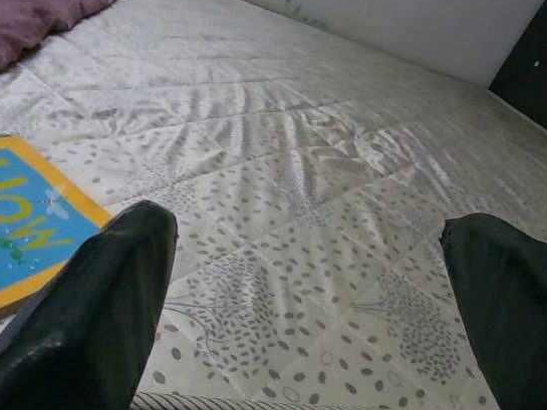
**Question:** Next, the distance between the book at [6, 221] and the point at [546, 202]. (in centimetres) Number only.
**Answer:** 80.1

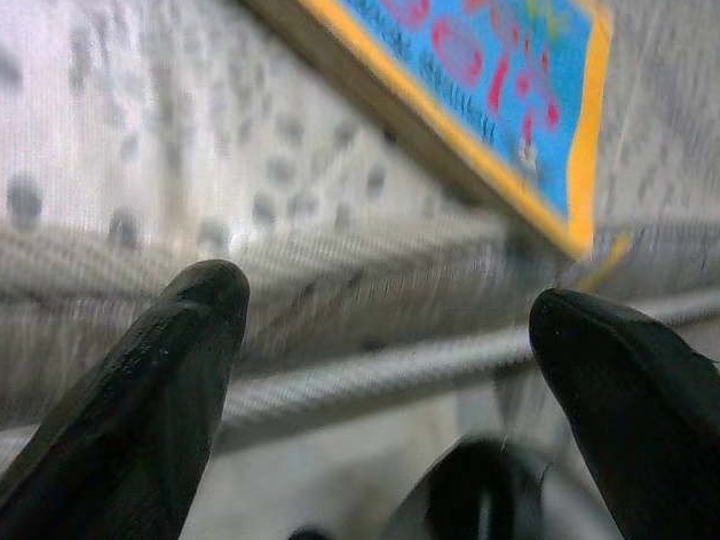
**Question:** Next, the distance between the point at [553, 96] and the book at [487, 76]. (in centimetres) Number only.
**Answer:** 4.0

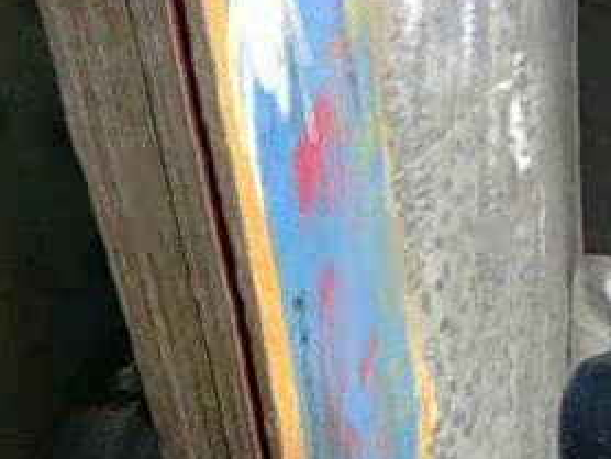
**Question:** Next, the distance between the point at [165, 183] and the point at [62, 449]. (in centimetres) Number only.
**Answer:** 2.4

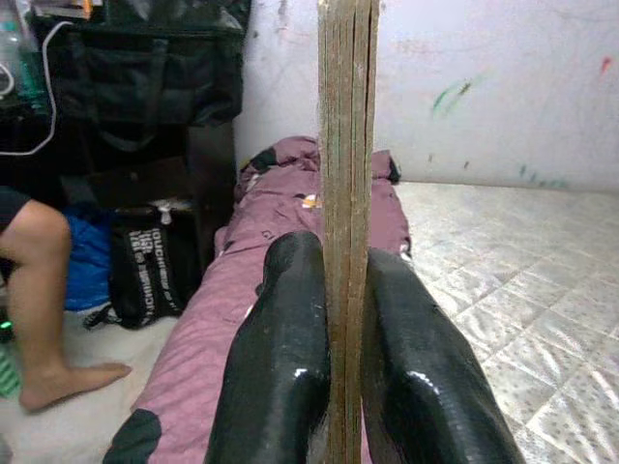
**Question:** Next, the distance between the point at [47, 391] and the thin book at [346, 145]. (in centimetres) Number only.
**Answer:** 112.6

